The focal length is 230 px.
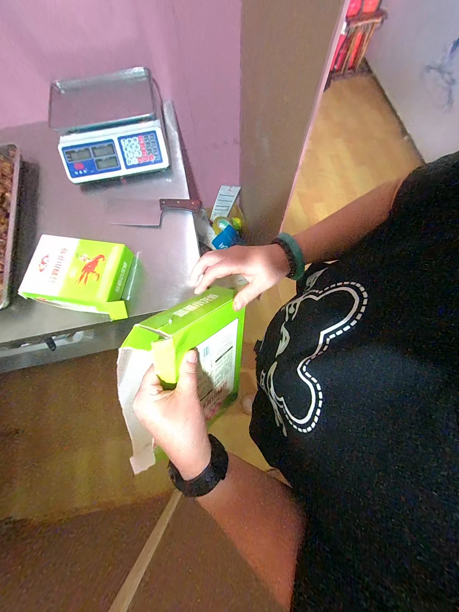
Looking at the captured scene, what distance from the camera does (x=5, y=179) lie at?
2.204 feet

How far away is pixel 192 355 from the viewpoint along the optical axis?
0.26 metres

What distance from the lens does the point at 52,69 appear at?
0.73m

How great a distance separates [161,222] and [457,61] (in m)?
1.94

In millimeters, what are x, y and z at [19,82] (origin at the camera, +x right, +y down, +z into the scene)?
(-686, -728, 736)

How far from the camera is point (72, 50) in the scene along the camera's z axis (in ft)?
2.29

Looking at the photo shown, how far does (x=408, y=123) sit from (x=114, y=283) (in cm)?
221.6

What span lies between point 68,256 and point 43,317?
0.22 meters

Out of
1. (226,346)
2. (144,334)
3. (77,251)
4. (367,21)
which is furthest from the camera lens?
(367,21)

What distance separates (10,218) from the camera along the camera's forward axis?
64.9 cm

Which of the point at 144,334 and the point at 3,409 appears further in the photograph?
the point at 3,409

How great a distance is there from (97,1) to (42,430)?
163.2 cm

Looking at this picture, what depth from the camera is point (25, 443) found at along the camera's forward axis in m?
1.07

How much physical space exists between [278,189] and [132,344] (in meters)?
0.99

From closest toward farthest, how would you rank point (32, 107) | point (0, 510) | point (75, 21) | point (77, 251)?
point (77, 251), point (75, 21), point (32, 107), point (0, 510)

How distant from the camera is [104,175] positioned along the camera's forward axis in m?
0.69

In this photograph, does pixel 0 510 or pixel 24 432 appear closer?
pixel 0 510

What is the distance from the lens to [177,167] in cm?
73.8

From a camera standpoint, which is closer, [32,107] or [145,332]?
[145,332]

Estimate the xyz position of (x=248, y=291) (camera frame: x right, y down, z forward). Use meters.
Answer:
(0.025, -0.019, 0.291)

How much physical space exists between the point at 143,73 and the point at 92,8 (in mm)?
172

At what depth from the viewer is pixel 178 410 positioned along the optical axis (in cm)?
22.3

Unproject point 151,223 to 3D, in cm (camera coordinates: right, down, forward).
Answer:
(-22.7, -24.0, 65.9)
